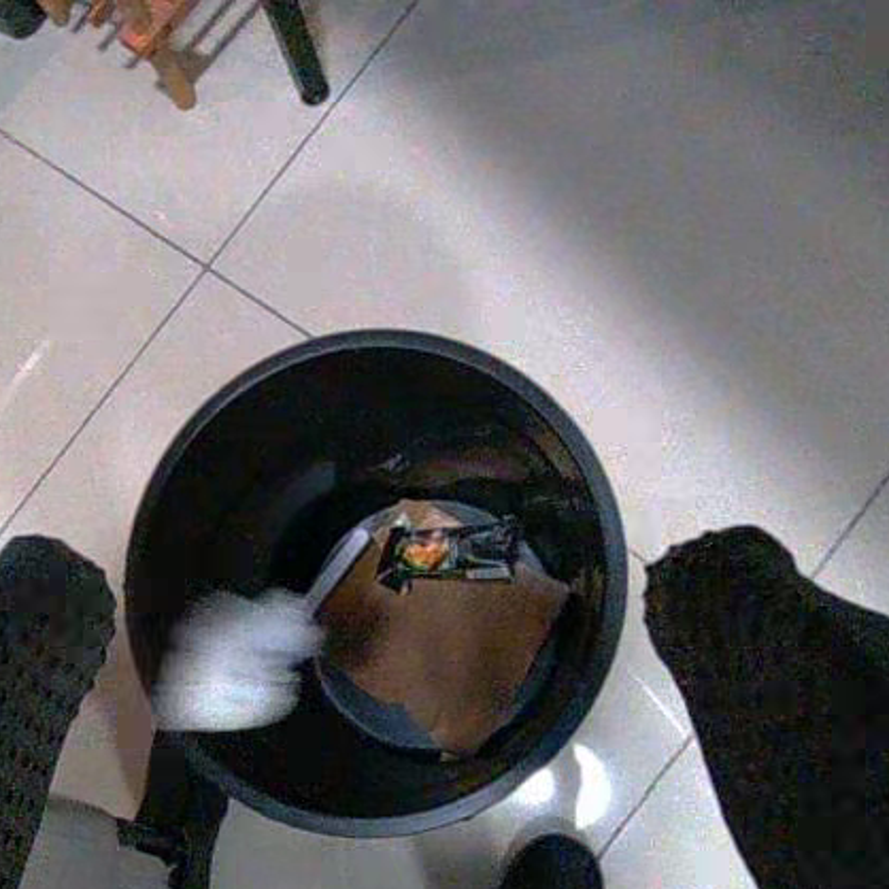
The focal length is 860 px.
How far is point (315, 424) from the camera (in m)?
0.517
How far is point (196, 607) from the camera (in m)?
0.501
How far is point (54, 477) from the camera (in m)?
0.764
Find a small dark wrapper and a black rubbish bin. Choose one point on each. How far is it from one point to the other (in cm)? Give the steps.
Small dark wrapper: at (475, 551), depth ~ 58.7 cm
Black rubbish bin: at (351, 424), depth ~ 52.7 cm
Gap in the image plane ~ 11.9 cm
Depth gap = 58.7 - 52.7 = 6.0 cm
Total distance = sqrt(gap in the image plane**2 + depth gap**2) = sqrt(11.9**2 + 6.0**2) = 13.3 cm
